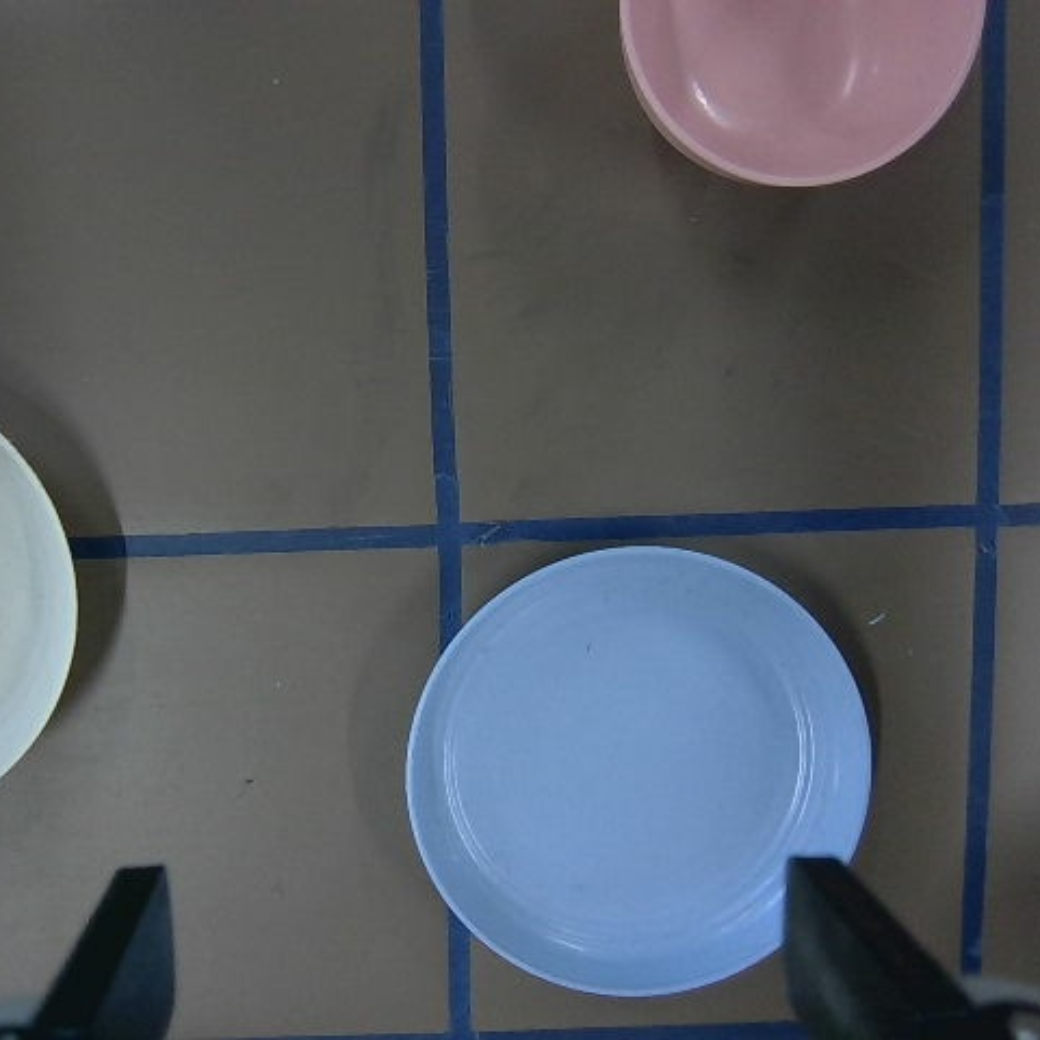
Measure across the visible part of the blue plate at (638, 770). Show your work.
True span ~ 20.2 cm
Opposite edges: (488, 948), (781, 592)
Span in pixels = sqrt((781 - 488)**2 + (948 - 592)**2) = 461 px
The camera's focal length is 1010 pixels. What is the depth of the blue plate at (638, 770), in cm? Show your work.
Distance from the camera = focal length * true span / span in pixels = 1010 * 20.2 / 461 = 44.3 cm
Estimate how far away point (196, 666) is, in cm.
45.5
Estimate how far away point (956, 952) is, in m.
0.467
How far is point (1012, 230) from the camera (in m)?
0.436
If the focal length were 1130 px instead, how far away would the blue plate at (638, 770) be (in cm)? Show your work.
Distance from the camera = focal length * true span / span in pixels = 1130 * 20.2 / 461 = 49.5 cm
